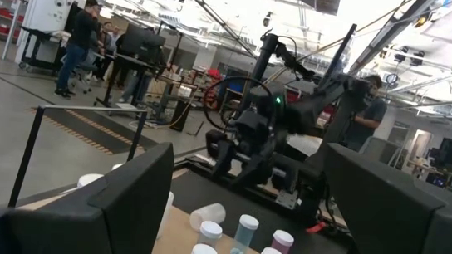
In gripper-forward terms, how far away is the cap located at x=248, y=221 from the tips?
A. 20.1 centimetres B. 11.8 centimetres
A.
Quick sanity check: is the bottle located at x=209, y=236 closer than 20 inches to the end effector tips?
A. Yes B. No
A.
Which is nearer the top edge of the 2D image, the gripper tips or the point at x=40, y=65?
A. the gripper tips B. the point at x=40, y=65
B.
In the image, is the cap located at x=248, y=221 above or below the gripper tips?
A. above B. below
B.
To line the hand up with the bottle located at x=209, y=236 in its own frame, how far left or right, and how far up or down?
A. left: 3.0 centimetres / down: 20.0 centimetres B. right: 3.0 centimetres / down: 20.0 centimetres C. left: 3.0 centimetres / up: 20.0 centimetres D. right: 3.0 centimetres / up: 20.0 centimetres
A.
